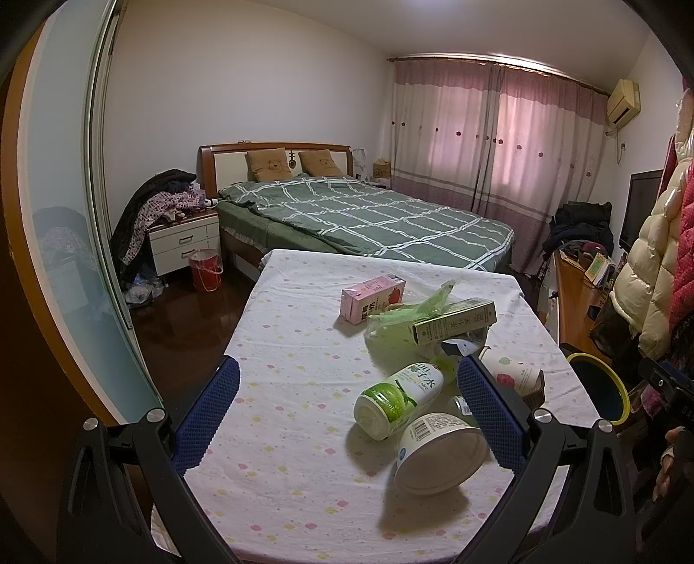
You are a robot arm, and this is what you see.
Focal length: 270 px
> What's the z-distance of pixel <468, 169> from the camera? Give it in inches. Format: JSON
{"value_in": 107.8}
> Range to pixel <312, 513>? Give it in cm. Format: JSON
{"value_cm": 17.6}
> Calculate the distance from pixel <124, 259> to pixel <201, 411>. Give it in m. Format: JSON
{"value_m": 2.080}
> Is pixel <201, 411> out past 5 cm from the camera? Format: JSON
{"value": true}
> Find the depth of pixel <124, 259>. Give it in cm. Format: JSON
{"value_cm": 143.7}
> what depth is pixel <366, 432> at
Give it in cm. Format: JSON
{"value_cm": 25.4}
